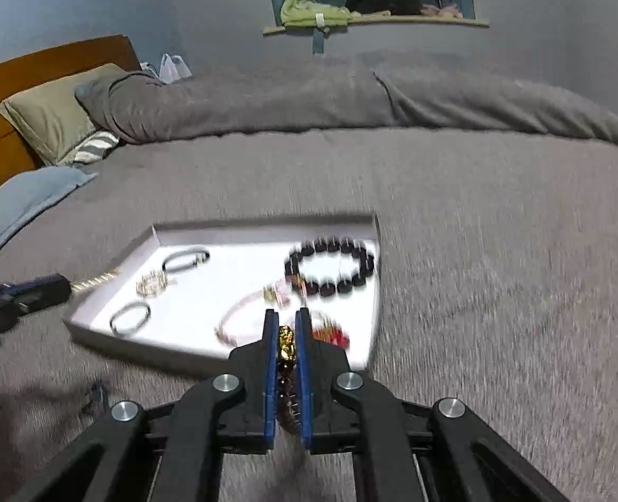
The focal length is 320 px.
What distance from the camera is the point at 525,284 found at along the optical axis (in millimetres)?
250

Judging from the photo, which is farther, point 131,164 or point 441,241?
point 131,164

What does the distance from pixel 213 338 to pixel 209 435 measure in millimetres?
215

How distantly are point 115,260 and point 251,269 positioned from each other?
0.554 feet

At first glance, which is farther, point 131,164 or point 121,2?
point 121,2

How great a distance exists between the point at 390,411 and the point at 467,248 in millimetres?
285

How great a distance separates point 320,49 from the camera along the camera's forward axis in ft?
6.44

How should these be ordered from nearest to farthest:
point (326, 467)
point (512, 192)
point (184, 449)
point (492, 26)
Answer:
point (184, 449), point (326, 467), point (512, 192), point (492, 26)

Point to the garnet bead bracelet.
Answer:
[286,354]

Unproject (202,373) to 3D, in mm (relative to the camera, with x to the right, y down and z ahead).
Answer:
(-78, 92, 220)

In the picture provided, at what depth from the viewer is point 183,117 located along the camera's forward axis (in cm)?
88.7

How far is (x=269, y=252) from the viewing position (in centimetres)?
36.3

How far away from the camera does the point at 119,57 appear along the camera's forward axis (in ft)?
4.37

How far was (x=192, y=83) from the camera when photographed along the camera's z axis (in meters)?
1.18

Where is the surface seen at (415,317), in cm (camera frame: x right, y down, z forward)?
(8.6, 5.3, 24.9)

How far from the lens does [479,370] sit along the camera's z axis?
7.58 inches

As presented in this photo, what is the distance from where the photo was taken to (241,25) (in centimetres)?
192.8

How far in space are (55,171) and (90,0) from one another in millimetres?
1349
